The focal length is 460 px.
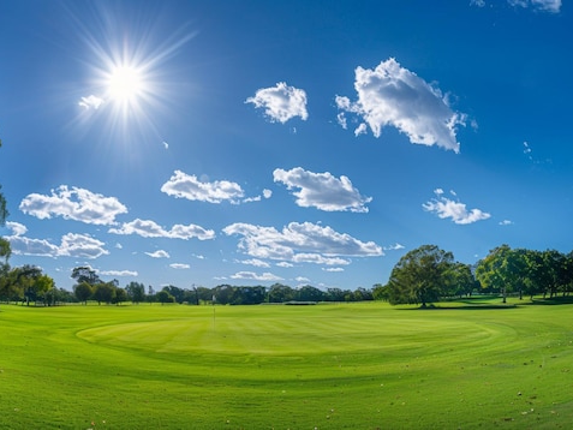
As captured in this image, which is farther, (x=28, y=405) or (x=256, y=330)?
(x=256, y=330)

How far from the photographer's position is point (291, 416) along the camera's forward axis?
1419cm

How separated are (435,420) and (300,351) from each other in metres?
16.5

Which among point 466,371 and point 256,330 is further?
point 256,330

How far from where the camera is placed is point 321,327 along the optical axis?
47760 millimetres

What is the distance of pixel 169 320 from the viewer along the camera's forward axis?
68.0 m

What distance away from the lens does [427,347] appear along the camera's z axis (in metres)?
30.2

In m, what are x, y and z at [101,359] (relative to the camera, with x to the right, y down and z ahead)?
(-10.23, 8.00, 24.55)

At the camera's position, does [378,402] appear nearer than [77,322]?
Yes

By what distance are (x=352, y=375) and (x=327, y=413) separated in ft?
22.8

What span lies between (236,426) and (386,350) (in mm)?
18247

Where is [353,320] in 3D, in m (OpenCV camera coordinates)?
(8.76, 13.84, 60.77)

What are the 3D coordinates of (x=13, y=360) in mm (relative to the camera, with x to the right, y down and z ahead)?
(-13342, 7144, 21451)

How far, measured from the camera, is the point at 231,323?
55911 mm

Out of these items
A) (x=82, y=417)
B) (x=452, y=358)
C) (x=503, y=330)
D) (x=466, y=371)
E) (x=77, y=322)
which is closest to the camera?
(x=82, y=417)

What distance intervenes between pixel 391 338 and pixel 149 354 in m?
18.5

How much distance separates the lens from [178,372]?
21154 mm

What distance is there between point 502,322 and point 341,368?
112 ft

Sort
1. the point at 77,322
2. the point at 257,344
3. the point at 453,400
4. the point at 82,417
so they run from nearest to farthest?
the point at 82,417
the point at 453,400
the point at 257,344
the point at 77,322

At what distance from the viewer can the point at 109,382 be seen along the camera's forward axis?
18098 mm

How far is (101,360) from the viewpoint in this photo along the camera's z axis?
24059mm

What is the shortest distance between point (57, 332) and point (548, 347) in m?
41.3

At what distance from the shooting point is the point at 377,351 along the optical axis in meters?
28.9
